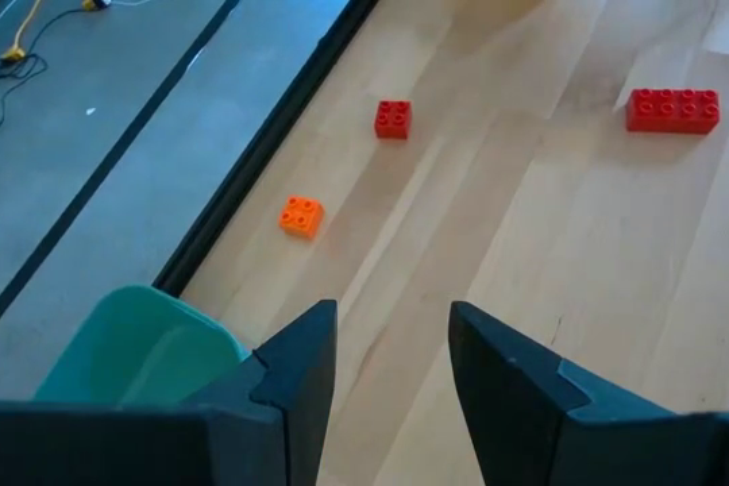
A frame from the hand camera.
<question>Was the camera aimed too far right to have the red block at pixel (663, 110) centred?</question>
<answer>no</answer>
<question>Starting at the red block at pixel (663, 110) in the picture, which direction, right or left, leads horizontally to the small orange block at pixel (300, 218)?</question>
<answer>left</answer>
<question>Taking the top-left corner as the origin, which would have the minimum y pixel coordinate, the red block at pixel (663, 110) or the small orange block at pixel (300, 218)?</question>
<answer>the red block</answer>
